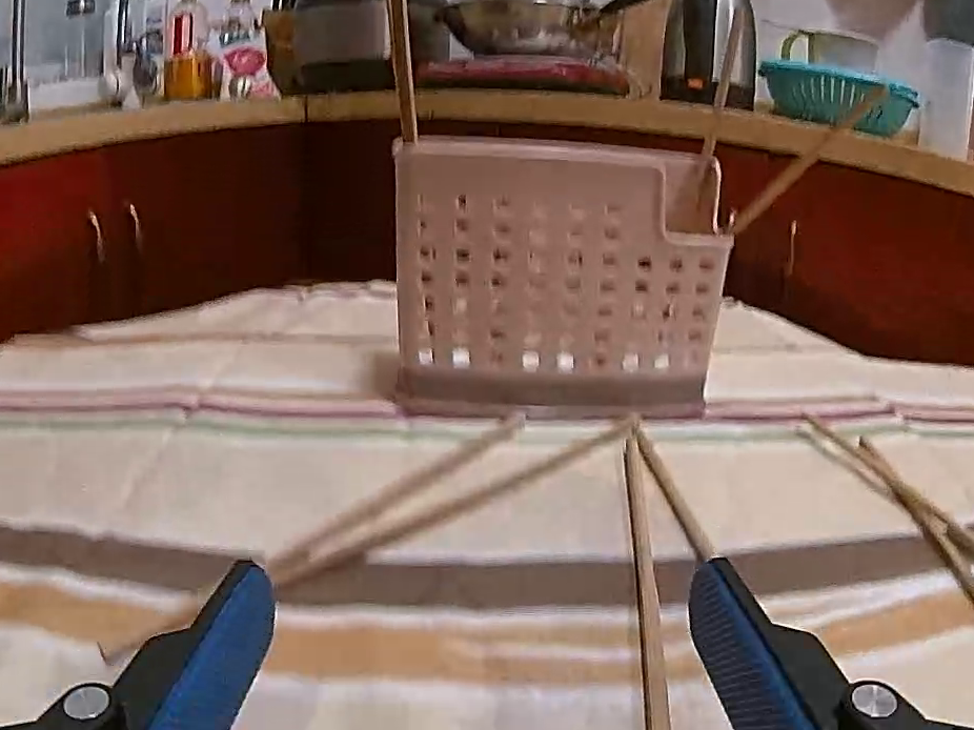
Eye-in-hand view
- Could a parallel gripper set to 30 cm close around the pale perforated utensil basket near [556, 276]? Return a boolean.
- True
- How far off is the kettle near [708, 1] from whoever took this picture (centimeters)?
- 74.4 cm.
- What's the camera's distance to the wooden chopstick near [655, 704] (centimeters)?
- 18.7 cm.
